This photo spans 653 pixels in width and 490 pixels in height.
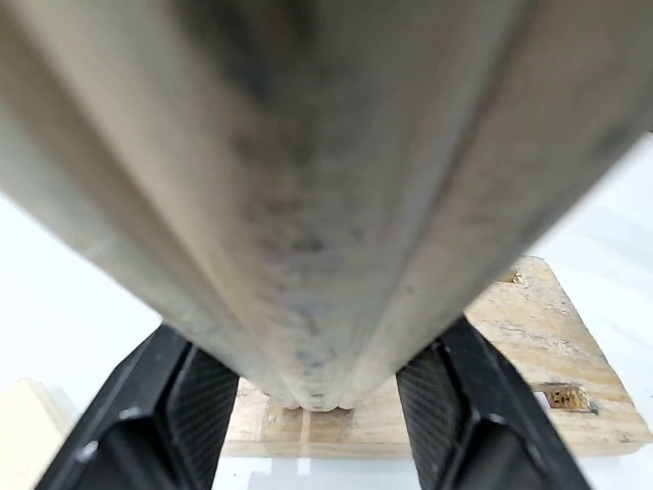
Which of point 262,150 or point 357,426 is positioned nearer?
point 262,150

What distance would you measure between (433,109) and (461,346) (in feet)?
0.159

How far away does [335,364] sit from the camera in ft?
0.220

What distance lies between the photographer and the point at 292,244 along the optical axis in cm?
3.8

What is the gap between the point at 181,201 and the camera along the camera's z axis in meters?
0.034

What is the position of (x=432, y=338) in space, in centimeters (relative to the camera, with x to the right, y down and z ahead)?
(2.1, 1.6, 6.3)

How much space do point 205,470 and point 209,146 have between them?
0.069 m

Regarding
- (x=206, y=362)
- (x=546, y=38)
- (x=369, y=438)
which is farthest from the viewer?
(x=369, y=438)

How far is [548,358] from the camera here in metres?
0.132

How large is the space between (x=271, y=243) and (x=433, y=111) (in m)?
0.022

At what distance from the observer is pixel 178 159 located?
0.098ft

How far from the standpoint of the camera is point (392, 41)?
2.4 cm

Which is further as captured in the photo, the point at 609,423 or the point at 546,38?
the point at 609,423

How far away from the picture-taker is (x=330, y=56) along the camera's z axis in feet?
0.079

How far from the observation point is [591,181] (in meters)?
0.035

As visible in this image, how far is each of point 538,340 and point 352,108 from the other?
151mm

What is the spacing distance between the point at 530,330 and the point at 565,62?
5.56 inches

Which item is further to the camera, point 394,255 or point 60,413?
point 60,413

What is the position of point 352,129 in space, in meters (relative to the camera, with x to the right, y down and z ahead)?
(0.002, -0.012, 0.028)

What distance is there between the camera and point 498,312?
0.465 ft

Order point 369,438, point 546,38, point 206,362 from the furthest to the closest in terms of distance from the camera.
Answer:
point 369,438, point 206,362, point 546,38

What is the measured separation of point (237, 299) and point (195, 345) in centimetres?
2.2

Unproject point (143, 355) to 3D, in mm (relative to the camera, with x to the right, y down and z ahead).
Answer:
(-36, 19, 61)
